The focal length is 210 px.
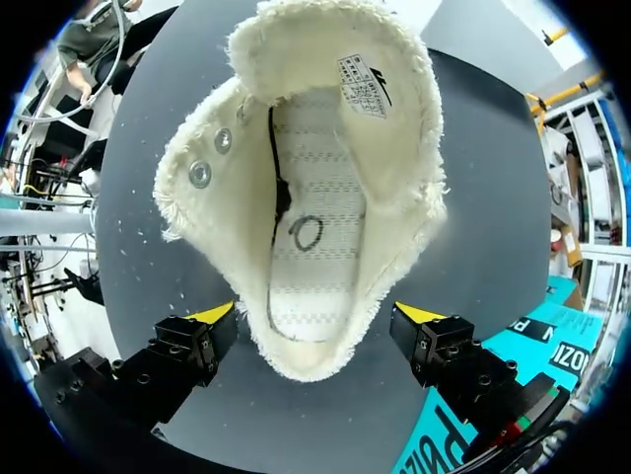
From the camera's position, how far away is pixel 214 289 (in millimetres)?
153

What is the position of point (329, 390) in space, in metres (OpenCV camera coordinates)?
(0.013, 0.151, 0.162)

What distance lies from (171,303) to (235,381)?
0.319 ft

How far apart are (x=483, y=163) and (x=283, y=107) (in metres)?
0.214

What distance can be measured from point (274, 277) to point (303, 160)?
0.283ft

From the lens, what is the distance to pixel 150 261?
5.85 inches

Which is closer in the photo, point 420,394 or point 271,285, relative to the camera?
point 271,285

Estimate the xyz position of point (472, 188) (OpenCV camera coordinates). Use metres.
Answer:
(0.159, -0.048, 0.166)

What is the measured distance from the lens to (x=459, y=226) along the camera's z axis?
16.5cm

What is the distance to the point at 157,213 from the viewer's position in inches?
5.82

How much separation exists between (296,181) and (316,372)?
0.130m

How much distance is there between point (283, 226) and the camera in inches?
5.64

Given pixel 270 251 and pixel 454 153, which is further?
pixel 454 153

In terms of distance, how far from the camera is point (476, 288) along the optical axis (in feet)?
0.552

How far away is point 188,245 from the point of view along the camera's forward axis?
151 mm

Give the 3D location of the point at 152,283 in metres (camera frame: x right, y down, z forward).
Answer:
(-0.156, 0.046, 0.149)

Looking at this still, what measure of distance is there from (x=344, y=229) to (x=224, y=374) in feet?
0.584

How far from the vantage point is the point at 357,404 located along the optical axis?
164mm

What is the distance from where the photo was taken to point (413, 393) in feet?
0.551

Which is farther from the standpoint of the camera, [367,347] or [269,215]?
[367,347]

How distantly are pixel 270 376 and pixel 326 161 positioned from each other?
0.191 metres
